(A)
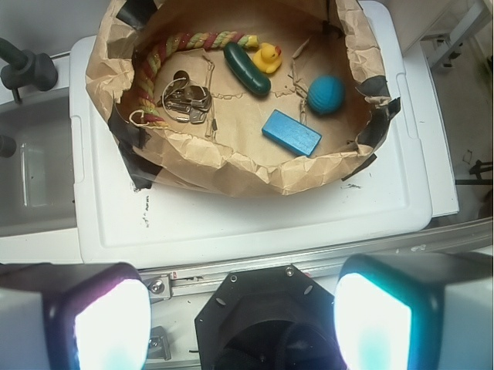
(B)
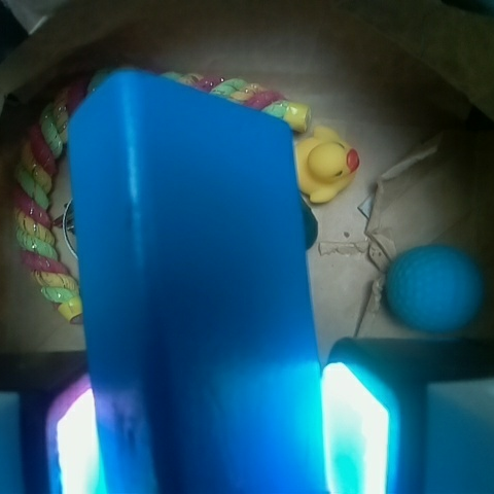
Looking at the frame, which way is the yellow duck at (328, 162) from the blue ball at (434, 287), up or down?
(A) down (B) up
B
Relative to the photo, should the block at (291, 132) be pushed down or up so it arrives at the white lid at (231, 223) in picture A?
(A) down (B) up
A
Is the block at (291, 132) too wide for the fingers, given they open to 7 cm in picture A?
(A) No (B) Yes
A
